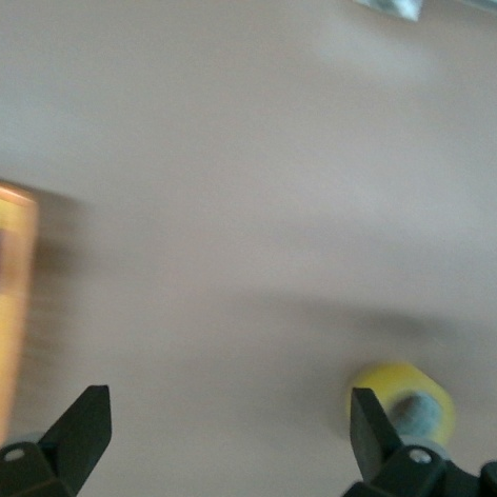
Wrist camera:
> Side of the tape at pixel (417, 405) with respect to the end effector: left or right?
Right
> How far away along the pointing direction is the tape at pixel (417, 405) from the gripper fingertips? Measure in centimeters. No need to be exact. Spell it out.
Thirty-one centimetres
